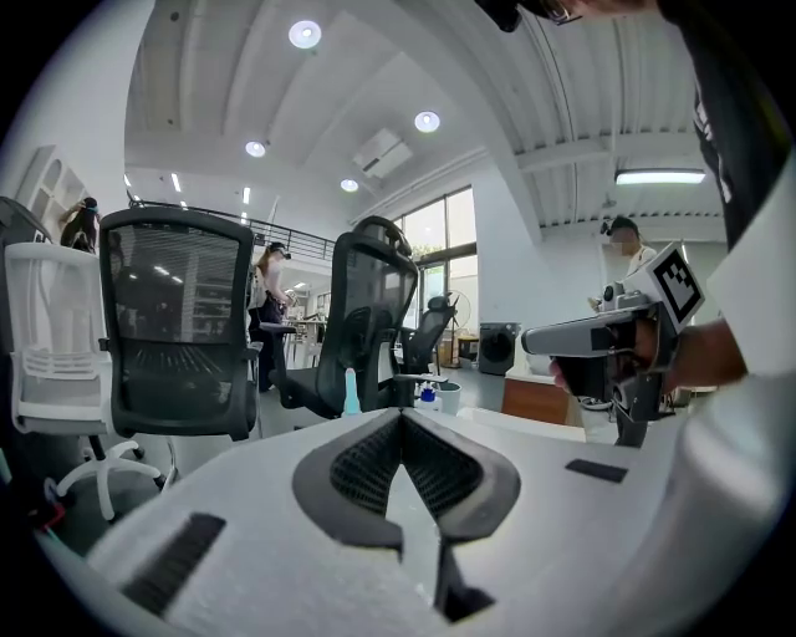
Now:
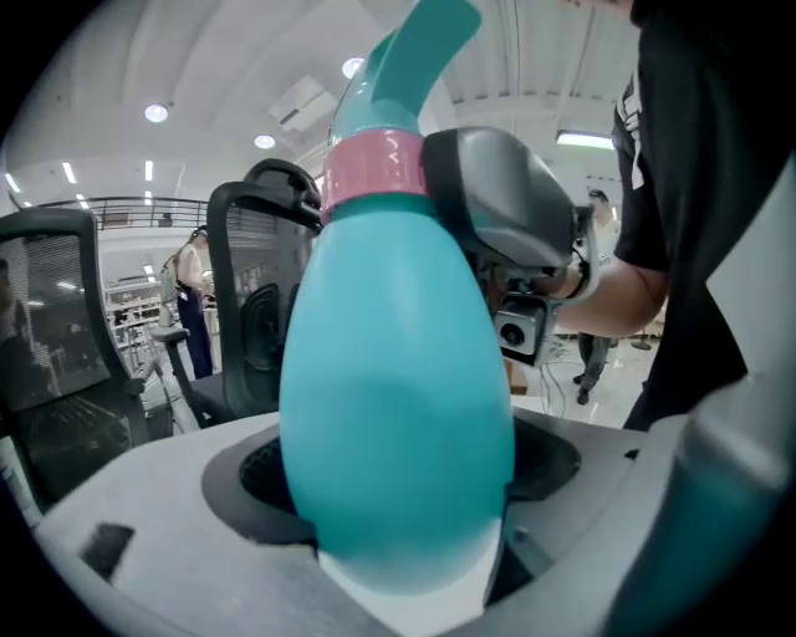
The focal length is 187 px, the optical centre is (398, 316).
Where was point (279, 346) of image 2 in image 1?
[365, 353]
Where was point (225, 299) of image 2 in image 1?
[337, 312]
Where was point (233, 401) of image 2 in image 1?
[322, 390]
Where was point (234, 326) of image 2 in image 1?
[338, 332]
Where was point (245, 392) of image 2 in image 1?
[333, 385]
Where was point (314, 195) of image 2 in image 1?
[404, 246]
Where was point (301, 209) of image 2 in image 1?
[396, 256]
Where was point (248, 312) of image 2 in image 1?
[347, 324]
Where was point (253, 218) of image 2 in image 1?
[362, 259]
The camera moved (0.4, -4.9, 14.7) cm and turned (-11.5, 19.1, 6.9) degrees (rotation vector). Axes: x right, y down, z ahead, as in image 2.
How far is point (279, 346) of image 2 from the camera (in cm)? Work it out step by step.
Same point in image 1: (365, 353)
Lens distortion: too large to triangulate
Depth: about 50.2 cm
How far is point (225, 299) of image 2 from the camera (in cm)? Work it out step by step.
Same point in image 1: (337, 312)
Lens distortion: too large to triangulate
Depth: about 34.2 cm
